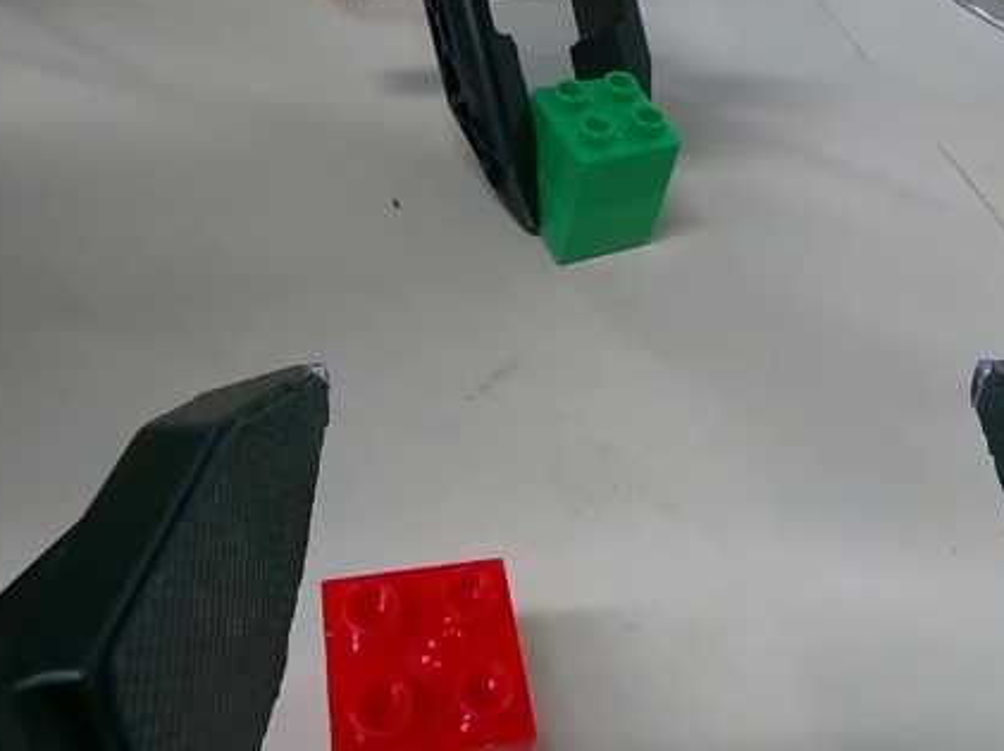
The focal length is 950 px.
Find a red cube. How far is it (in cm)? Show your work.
Position in the image: (435, 733)
Opposite edges: (330, 707), (526, 683)
Size in the image = √((526 - 330)² + (707 - 683)²) = 197 px
True size ≈ 3.0 cm
Distance from the camera = focal length · true size / size in the image = 950 · 3.0 / 197 = 14.5 cm
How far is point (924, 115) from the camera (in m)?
0.340
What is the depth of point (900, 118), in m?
0.337
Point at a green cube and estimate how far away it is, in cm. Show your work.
Position in the image: (609, 149)
Opposite edges: (602, 80), (616, 249)
Size in the image = √((616 - 602)² + (249 - 80)²) = 170 px
True size ≈ 4.5 cm
Distance from the camera = focal length · true size / size in the image = 950 · 4.5 / 170 = 25.1 cm
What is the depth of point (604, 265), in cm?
25.8
